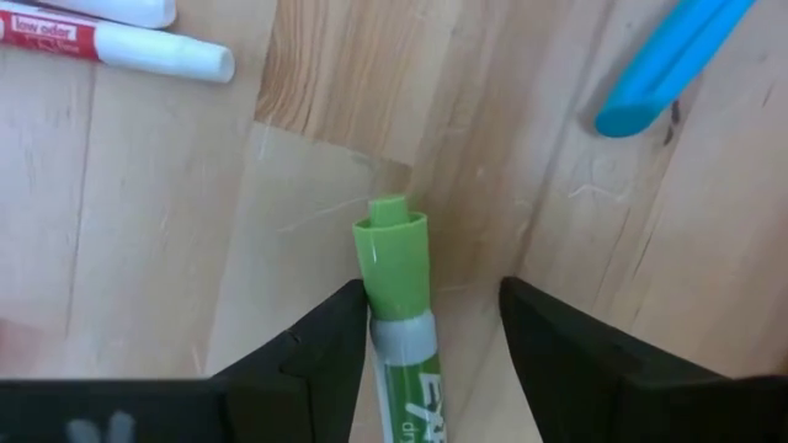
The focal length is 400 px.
Prompt: what's the side-to-side gap from the fingers to the green-capped white marker @ x=403, y=323
Tell me briefly.
Response: About 0.9 centimetres to the left, I think.

Prompt: Quick one: depth of the green-capped white marker @ x=403, y=323? Tell me briefly.
Response: 9.7 centimetres.

